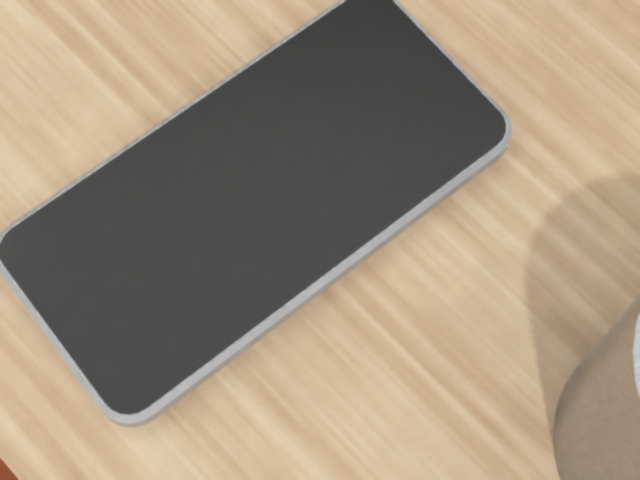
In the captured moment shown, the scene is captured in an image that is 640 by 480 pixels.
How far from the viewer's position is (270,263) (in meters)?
0.30

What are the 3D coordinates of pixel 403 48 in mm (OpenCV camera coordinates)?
(25, -57, 324)

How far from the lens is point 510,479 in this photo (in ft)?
0.94

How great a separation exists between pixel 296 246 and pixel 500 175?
6.5cm

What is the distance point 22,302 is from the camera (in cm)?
29.6

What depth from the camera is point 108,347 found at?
290 millimetres

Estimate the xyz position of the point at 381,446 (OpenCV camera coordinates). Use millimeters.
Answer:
(16, 55, 289)

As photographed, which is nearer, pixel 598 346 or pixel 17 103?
pixel 598 346

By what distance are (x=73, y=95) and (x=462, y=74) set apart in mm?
117

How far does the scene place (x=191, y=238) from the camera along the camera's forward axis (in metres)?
0.30

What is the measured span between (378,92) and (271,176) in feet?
0.14

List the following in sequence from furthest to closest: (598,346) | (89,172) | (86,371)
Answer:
1. (89,172)
2. (86,371)
3. (598,346)

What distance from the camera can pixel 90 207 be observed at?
305 millimetres

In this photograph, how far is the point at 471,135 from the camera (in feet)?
1.03

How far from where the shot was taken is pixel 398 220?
0.30 m

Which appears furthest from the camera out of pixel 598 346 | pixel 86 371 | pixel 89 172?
pixel 89 172

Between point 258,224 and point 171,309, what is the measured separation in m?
0.03

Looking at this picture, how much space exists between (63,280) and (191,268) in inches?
1.38

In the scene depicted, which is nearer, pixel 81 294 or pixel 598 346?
pixel 598 346

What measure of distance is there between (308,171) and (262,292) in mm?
38

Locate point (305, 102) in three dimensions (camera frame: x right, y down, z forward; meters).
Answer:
(-0.004, -0.040, 0.318)

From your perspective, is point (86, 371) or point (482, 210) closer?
point (86, 371)

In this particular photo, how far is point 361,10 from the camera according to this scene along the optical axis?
329mm
